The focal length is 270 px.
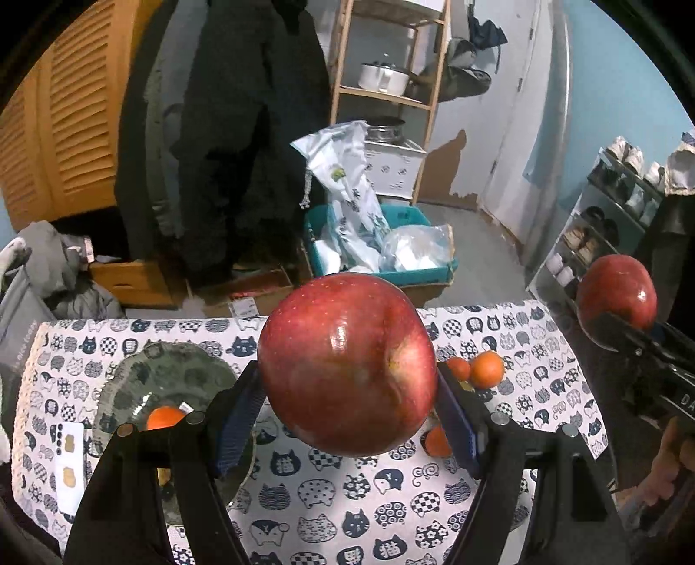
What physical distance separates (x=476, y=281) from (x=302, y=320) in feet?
4.30

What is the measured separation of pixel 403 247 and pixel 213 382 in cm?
48.7

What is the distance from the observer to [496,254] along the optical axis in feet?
4.70

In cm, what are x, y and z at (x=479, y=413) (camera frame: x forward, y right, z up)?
(7.5, 4.5, -4.0)

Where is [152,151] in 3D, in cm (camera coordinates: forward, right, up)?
(37.1, -38.4, 28.2)

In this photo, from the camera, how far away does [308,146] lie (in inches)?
17.36

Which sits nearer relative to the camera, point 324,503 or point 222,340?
point 324,503

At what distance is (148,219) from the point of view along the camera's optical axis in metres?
0.47

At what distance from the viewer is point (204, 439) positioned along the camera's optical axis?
0.06 m

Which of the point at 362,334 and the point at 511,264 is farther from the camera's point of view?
the point at 511,264

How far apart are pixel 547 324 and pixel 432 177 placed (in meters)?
1.41

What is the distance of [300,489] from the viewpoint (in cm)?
23.7

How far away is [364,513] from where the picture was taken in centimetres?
23.1

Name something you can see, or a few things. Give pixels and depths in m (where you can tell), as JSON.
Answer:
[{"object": "orange", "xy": [163, 417], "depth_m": 0.235}, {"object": "glass plate", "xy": [130, 383]}, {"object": "white card", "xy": [69, 465]}, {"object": "teal crate", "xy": [413, 270], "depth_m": 0.604}, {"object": "cat-print cloth", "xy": [330, 491], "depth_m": 0.239}, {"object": "big red apple", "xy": [348, 363], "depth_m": 0.075}]

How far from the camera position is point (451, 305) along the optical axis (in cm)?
107.3

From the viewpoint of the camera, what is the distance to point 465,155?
148.9 centimetres

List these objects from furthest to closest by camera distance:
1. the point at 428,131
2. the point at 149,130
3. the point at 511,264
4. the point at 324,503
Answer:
the point at 511,264
the point at 428,131
the point at 149,130
the point at 324,503

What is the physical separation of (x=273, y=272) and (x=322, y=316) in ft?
2.49
